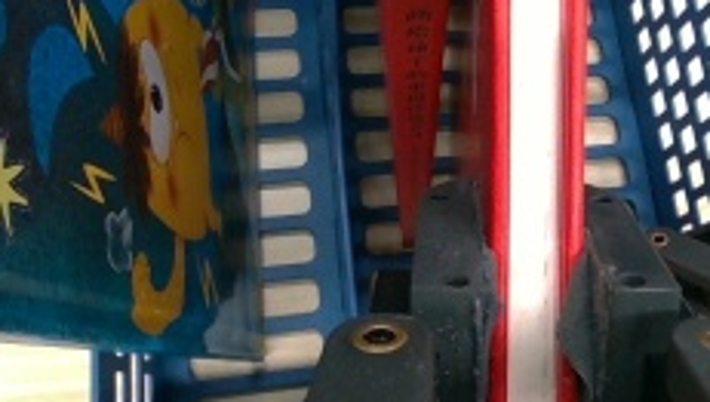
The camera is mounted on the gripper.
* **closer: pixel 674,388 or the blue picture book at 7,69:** pixel 674,388
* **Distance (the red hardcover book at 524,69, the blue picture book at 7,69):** 3.9 inches
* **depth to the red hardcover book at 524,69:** 3.5 inches
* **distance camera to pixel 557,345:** 3.4 inches
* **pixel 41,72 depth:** 5.8 inches
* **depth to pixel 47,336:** 5.7 inches
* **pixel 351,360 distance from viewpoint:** 2.8 inches
